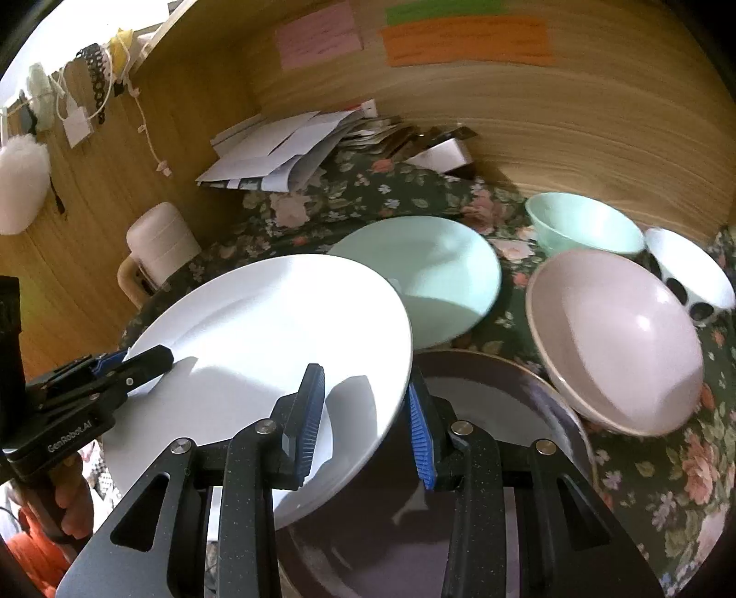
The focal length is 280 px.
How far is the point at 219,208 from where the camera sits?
39.0 cm

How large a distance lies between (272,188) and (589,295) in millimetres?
310

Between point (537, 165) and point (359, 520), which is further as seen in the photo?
point (537, 165)

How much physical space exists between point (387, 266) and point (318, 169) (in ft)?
0.442

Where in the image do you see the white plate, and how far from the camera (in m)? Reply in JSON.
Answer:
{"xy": [275, 350], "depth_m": 0.159}

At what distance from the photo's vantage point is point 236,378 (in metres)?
0.154

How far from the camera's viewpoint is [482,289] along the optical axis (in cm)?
23.2

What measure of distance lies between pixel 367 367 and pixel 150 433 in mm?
142

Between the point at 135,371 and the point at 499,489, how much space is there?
19.0cm

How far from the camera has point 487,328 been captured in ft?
0.699

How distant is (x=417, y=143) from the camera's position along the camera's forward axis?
279 mm

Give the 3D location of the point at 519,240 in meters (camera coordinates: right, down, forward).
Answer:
(0.183, -0.075, 0.288)

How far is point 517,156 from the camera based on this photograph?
0.289 meters

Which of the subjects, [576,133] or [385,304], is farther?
[576,133]

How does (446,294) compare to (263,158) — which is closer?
(446,294)

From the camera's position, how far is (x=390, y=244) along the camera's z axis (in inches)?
12.62

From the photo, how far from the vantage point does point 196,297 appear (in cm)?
19.9

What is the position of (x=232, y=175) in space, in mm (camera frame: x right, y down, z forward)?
(-152, -153, 285)
